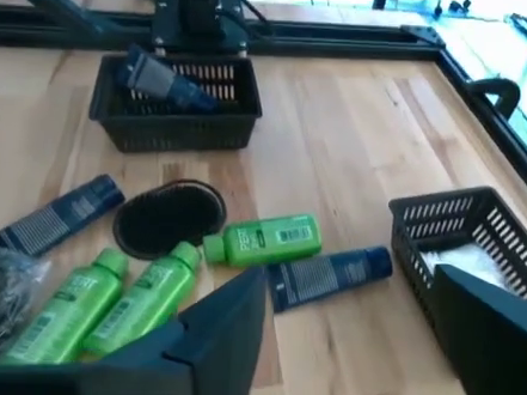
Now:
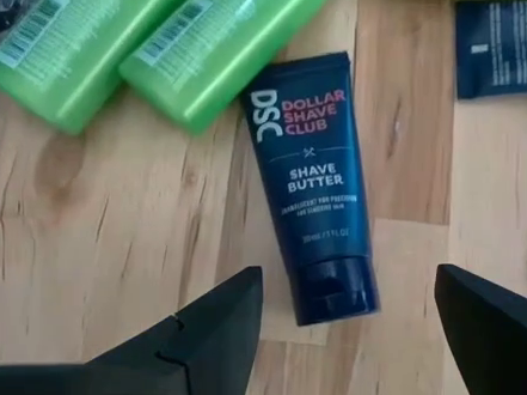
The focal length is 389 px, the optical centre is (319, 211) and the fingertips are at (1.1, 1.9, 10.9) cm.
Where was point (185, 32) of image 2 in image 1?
[121, 316]
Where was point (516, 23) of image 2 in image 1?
[294, 271]
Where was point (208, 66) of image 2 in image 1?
[134, 330]
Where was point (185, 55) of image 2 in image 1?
[121, 327]
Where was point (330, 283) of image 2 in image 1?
out of view
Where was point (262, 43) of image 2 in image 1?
[165, 310]
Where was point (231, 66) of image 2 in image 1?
[146, 327]
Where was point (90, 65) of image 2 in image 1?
[65, 344]
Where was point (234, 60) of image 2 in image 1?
[150, 323]
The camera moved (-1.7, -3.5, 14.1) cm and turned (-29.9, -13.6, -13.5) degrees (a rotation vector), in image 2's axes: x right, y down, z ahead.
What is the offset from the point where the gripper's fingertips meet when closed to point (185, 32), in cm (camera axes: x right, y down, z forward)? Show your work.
Match in image 1: (121, 316)
Lens distortion: small
Corrected for the turn = (121, 316) rotated by (29.9, 13.6, 13.5) degrees = (230, 73)
Disparity in x = 230 - 185 = 45 px
Pixels from centre = 230 - 319 = -89 px
Depth = (focal length * move right - pixels from centre * move ahead) / disparity = (389 * (-1.7) - (-89) * 14.1) / 45 = (-661.3 - (-1254.9)) / 45 = 593.6 / 45 = 13.2 cm
Right of the camera = (x - centre x) * depth / focal length = (185 - 319) * 13.2 / 389 = -4.5 cm
Down from the camera = (y - centre y) * depth / focal length = (32 - 211) * 13.2 / 389 = -6.1 cm
From the fingertips = (right, down, depth) - fingertips = (-4.5, -6.1, 13.2) - (1.1, 1.9, 10.9) = (-5.6, -8.0, 2.3) cm
Would closing now pinch that exact spot? no
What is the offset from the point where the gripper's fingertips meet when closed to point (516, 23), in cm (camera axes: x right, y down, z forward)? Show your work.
Match in image 1: (294, 271)
Lens distortion: small
Corrected for the turn = (294, 271) rotated by (29.9, 13.6, 13.5) degrees = (401, 65)
Disparity in x = 401 - 516 = -115 px
Pixels from centre = 401 - 319 = 82 px
Depth = (focal length * move right - pixels from centre * move ahead) / disparity = (389 * (-1.7) - 82 * 14.1) / (-115) = (-661.3 - 1156.2) / (-115) = -1817.5 / (-115) = 15.8 cm
Right of the camera = (x - centre x) * depth / focal length = (516 - 319) * 15.8 / 389 = 8.0 cm
Down from the camera = (y - centre y) * depth / focal length = (23 - 211) * 15.8 / 389 = -7.6 cm
From the fingertips = (right, down, depth) - fingertips = (8.0, -7.6, 15.8) - (1.1, 1.9, 10.9) = (6.9, -9.5, 4.9) cm
Would closing now pinch that exact spot? no
